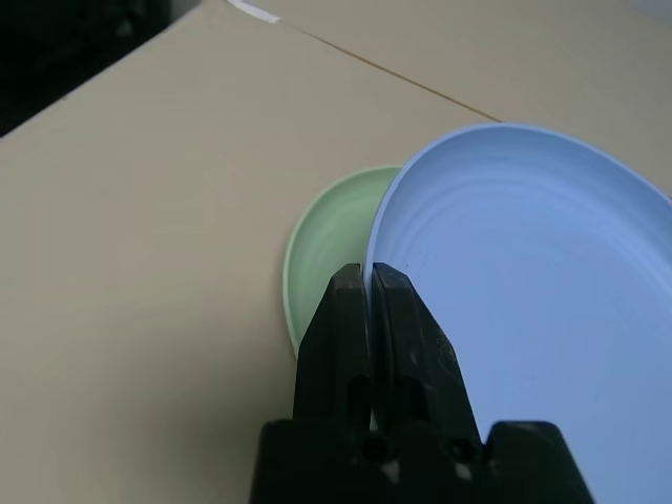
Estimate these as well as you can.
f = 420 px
Q: Who is nearer to the camera, the spot at pixel (x=169, y=67) or the spot at pixel (x=96, y=371)?
A: The spot at pixel (x=96, y=371)
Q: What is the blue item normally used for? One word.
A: Eating
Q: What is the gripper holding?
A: A light blue plate, by its rim
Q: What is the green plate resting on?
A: The green plate is on a tan tabletop.
Q: Find the depth of the pale green plate @ (x=324, y=252).
A: 0.233 meters
